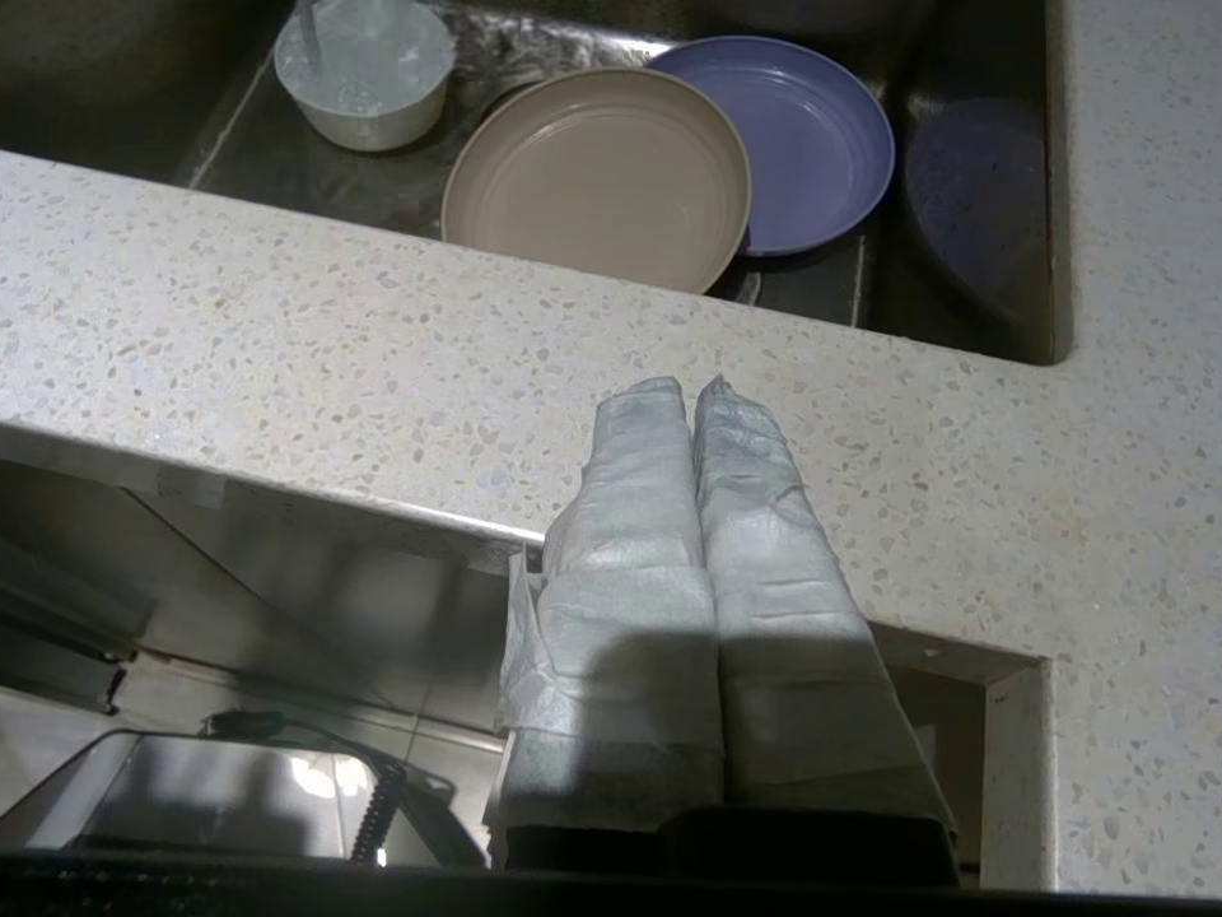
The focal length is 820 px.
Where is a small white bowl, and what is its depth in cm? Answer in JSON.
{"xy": [367, 69], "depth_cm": 54.9}
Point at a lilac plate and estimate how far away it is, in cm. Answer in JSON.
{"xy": [819, 142], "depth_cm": 55.5}
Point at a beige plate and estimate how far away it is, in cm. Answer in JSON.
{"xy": [596, 175], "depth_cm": 51.7}
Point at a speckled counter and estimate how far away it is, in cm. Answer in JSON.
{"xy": [171, 344], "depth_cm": 25.4}
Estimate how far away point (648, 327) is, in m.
0.26
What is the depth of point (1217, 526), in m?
0.24
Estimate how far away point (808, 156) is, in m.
0.55
